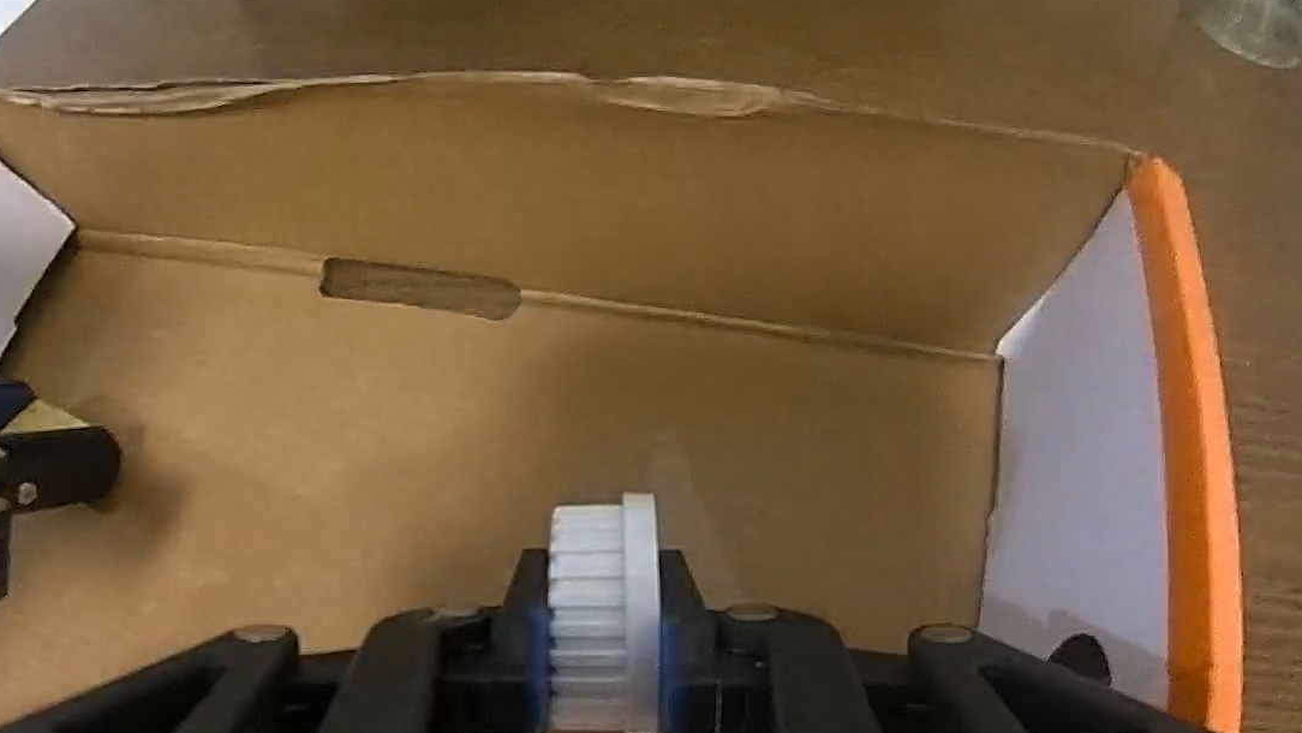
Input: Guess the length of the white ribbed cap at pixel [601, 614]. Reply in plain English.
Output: Best guess, 3 cm.
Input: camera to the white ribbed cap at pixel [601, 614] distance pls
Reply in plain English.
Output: Looks like 11 cm.
